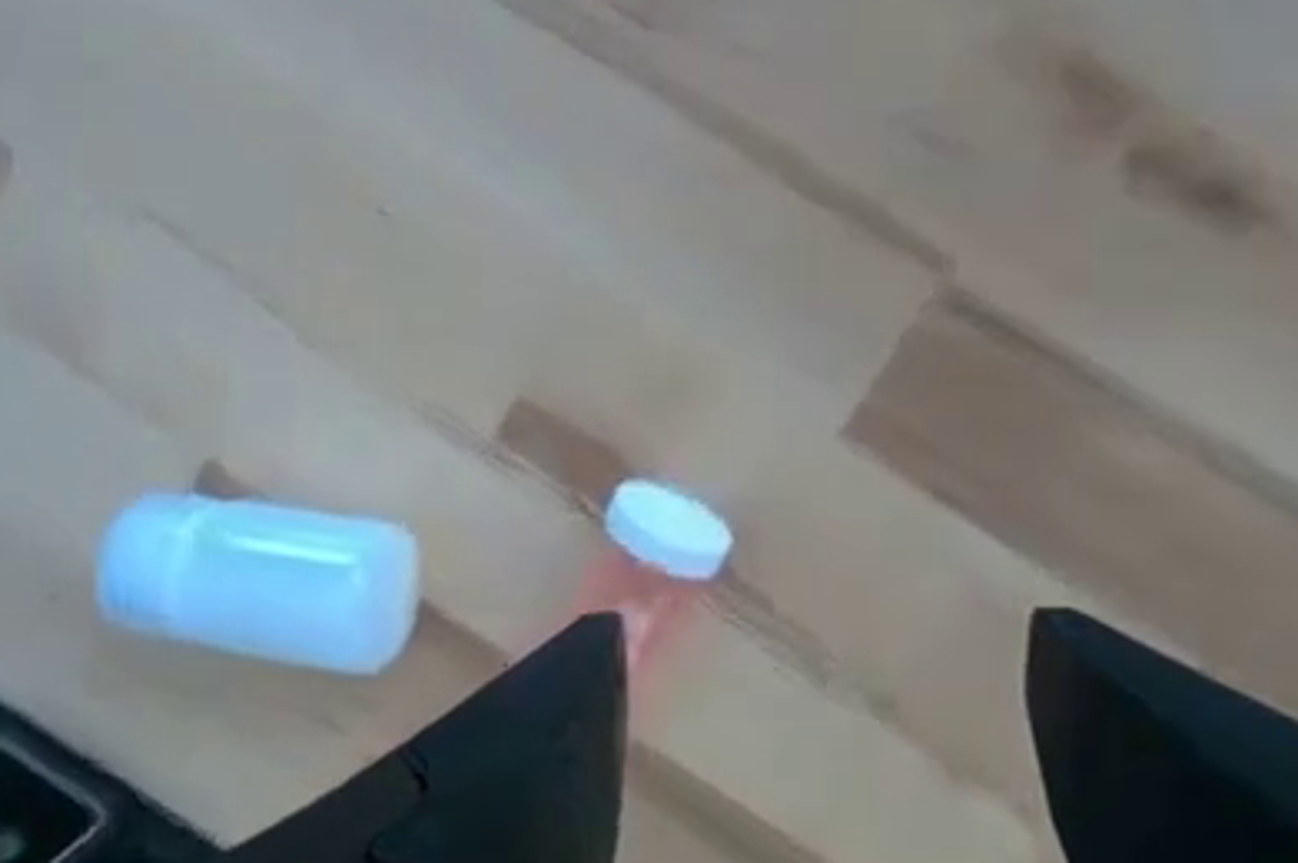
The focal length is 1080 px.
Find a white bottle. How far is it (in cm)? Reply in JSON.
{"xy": [257, 589], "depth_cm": 22.6}
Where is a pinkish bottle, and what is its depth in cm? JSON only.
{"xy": [652, 562], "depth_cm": 22.9}
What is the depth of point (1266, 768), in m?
0.071
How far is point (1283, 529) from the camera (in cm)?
22.5
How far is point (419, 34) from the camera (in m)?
0.223
